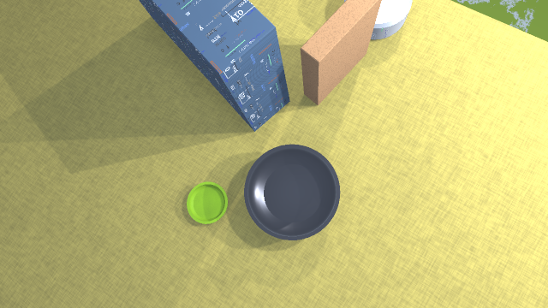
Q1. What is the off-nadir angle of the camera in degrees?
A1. 14

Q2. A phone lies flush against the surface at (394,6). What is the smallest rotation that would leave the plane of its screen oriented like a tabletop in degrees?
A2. 0

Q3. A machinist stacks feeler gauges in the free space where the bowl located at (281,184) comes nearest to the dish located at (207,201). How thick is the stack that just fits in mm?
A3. 29

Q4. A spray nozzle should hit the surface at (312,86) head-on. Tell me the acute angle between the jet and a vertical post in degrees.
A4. 90

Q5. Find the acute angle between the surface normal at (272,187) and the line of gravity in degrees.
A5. 0

